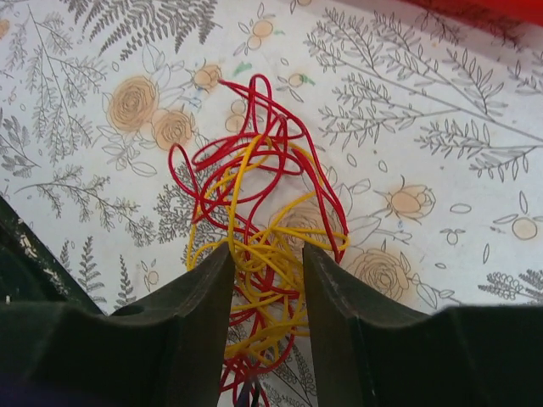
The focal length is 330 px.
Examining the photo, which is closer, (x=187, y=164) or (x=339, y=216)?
(x=339, y=216)

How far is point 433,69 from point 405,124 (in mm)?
31

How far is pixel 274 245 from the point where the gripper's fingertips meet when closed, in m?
0.02

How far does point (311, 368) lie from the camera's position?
0.16m

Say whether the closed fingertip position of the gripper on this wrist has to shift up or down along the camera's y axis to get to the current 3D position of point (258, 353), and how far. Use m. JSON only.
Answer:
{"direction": "down", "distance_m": 0.053}

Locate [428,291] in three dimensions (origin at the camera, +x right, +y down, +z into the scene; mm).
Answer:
(70, 37, 148)

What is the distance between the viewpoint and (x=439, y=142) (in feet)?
0.52

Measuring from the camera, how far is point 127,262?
20.1 cm

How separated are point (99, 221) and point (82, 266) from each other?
0.100ft

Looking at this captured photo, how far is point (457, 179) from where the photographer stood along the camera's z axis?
0.15m

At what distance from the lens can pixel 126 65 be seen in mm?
229

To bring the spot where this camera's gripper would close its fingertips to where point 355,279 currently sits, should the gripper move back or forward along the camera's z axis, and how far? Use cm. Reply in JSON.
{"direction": "back", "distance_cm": 5.1}

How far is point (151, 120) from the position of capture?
0.21 meters

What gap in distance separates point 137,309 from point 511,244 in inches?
5.84

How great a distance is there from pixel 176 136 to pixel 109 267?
9.1 centimetres

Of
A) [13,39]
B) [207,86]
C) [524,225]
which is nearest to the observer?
[524,225]

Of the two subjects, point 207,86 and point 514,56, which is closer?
point 514,56

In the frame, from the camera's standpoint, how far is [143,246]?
199 millimetres

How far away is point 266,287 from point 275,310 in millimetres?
13

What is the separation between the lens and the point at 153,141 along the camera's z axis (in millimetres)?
210

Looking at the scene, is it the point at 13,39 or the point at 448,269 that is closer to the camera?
the point at 448,269

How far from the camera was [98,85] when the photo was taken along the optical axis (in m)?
0.23

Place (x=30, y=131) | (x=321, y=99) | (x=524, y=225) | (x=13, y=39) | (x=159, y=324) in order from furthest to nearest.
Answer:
(x=13, y=39), (x=30, y=131), (x=321, y=99), (x=524, y=225), (x=159, y=324)

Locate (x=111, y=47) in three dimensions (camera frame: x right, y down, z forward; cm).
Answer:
(-11.5, -11.5, 23.7)

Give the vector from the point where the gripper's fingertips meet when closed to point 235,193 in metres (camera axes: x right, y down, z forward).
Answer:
(-0.014, -0.025, -0.005)

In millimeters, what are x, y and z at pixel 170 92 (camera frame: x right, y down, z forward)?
(-65, -73, 213)

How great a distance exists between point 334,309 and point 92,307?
0.20 metres
